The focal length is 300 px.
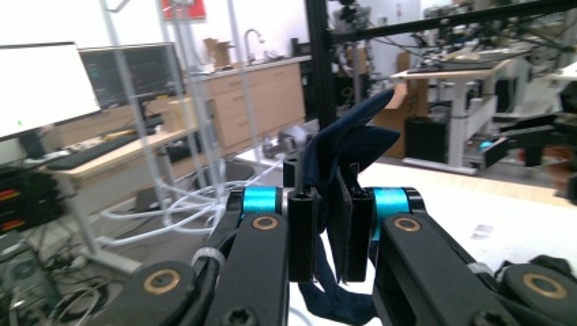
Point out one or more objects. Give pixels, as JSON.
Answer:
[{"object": "dark bow tie", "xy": [343, 152]}]

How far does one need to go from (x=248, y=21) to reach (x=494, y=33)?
2.603 m

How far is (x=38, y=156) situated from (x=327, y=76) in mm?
1446

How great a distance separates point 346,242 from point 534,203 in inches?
25.59

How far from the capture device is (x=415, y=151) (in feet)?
7.386

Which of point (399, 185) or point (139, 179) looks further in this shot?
point (139, 179)

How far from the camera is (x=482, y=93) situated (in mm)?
2521

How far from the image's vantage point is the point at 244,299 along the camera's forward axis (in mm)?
51

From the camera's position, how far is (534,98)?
307.7cm

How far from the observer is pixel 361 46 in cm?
371.8

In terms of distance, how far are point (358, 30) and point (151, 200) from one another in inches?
73.97

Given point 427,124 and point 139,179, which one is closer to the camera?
point 139,179

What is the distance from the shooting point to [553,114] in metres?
0.332

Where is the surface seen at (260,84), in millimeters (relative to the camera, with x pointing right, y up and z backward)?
(-312, 864, -3273)

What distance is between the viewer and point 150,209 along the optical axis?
2.133m

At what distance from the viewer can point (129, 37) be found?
8.224ft

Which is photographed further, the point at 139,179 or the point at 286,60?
the point at 286,60

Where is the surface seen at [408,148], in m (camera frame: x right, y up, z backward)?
(0.929, 0.109, -2.279)
